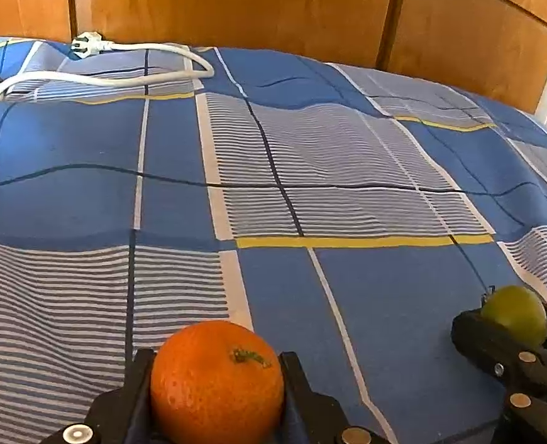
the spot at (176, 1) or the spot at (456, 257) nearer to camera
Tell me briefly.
Closer: the spot at (456, 257)

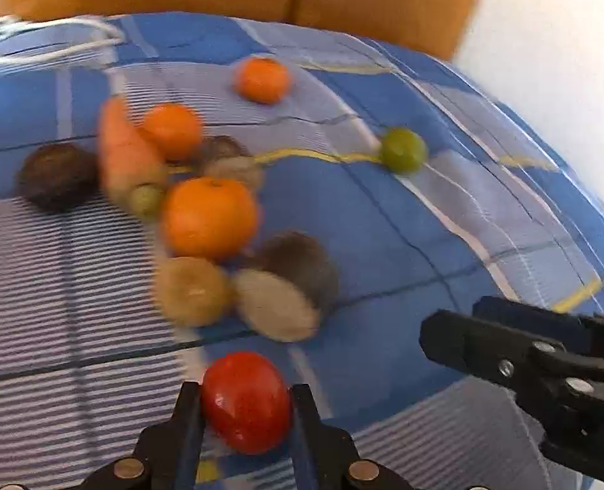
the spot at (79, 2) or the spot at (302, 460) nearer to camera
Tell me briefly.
Closer: the spot at (302, 460)

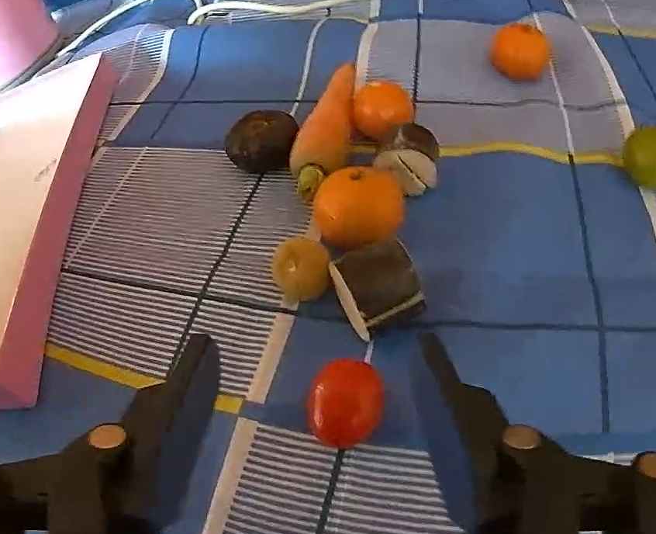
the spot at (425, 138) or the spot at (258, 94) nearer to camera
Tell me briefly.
Closer: the spot at (425, 138)

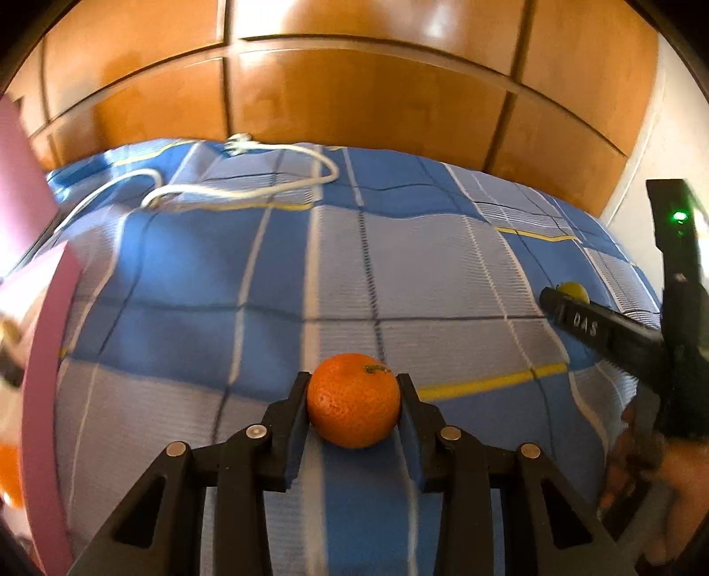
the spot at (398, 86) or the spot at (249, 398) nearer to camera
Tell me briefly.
Closer: the spot at (249, 398)

